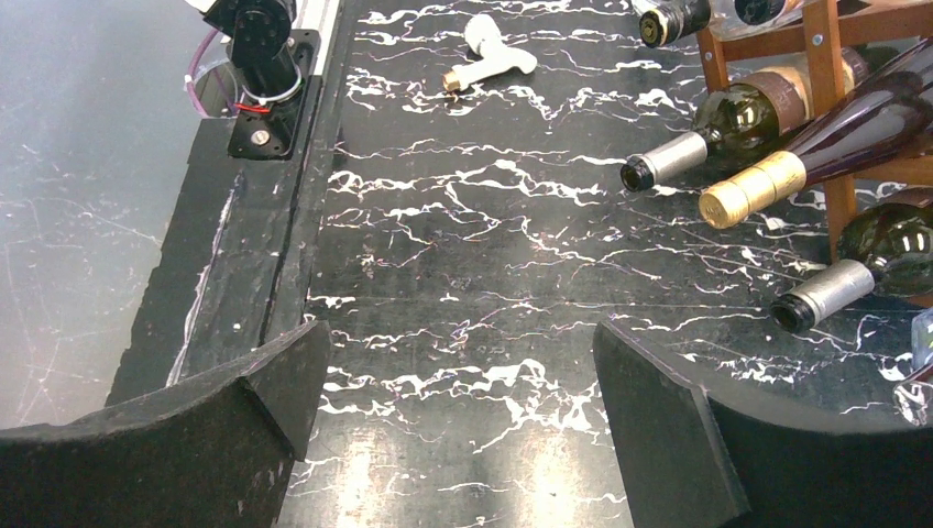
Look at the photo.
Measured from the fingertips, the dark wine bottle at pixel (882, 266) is 359 mm away.
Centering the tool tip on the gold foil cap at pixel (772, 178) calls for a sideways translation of 202 mm to the right.
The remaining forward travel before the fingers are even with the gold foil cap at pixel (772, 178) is 158 mm.
